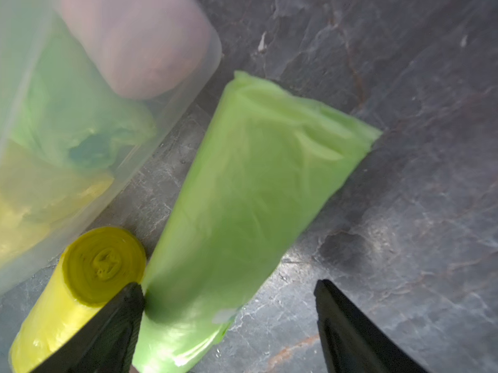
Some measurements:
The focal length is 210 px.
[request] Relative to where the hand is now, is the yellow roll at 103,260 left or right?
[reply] Left.
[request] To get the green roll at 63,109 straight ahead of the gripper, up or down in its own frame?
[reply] Up.
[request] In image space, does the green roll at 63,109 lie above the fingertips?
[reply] Yes.
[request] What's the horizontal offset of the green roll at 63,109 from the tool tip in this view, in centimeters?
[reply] Left 6.5 cm.
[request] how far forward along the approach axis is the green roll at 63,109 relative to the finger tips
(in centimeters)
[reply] Approximately 2.2 cm.
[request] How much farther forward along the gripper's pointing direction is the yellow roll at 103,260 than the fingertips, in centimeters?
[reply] Approximately 3.2 cm.
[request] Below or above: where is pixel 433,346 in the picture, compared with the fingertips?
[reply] Below.
